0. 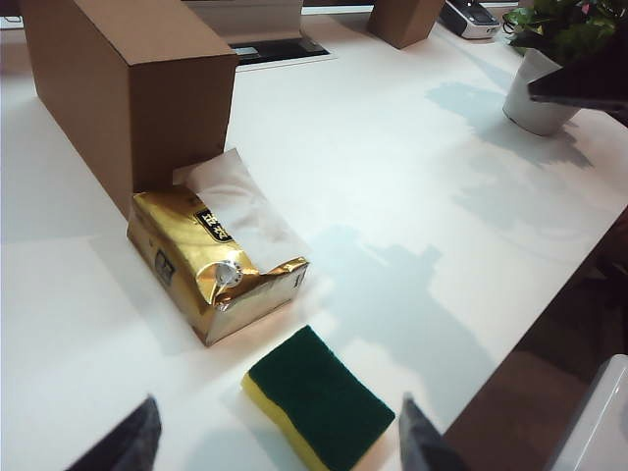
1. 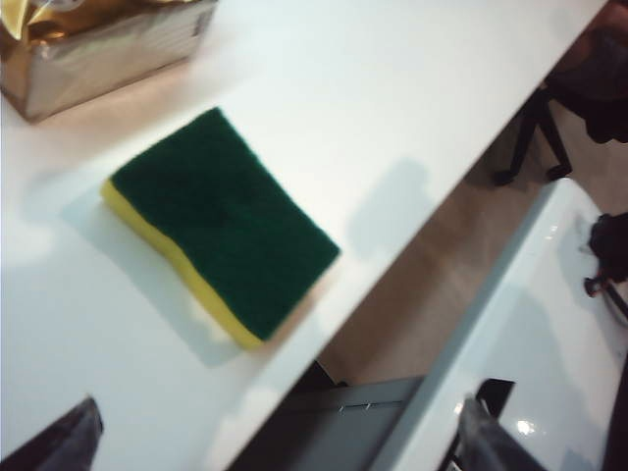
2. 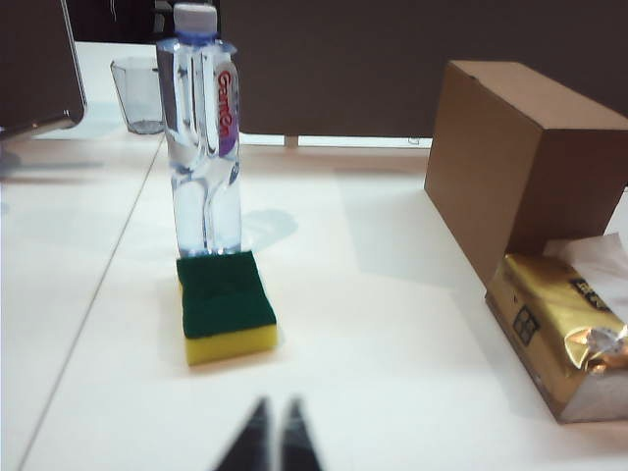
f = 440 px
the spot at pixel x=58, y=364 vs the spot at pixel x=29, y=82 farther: the spot at pixel x=29, y=82
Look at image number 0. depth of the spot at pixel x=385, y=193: 0.598 m
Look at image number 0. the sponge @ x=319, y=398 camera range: 0.340 m
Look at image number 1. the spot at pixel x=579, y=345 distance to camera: 0.397 m
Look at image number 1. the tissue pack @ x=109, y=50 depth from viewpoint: 0.197 m
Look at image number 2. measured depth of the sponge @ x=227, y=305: 0.361 m
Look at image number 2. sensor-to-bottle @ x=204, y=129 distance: 0.365 m
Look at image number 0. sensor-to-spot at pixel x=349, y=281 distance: 0.471 m
